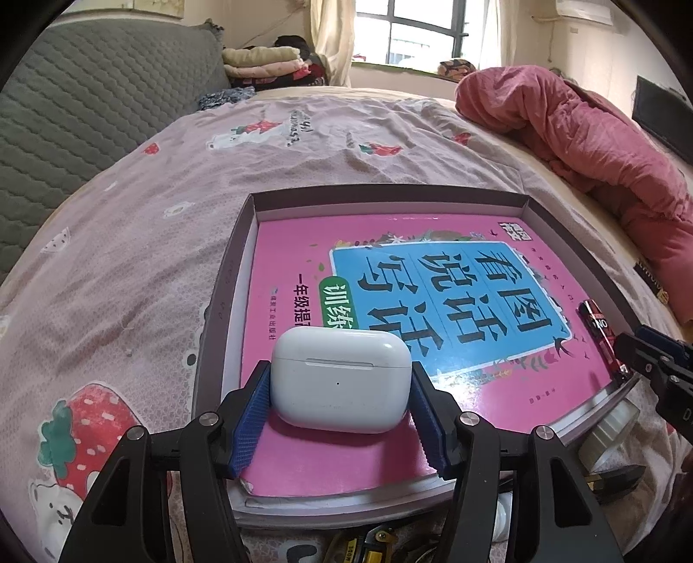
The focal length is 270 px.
Input: Tell me how far into the scene the spot at (223, 248) sits, measured from the camera.
Output: 20 cm
Input: How far away from the viewer does the spot at (526, 272) sit?
Output: 19 cm
Input: What's the depth of the spot at (359, 174) in this frame?
Output: 31 cm
Input: Which is nearer in depth, the spot at (347, 195) or the spot at (273, 185)?
Output: the spot at (347, 195)
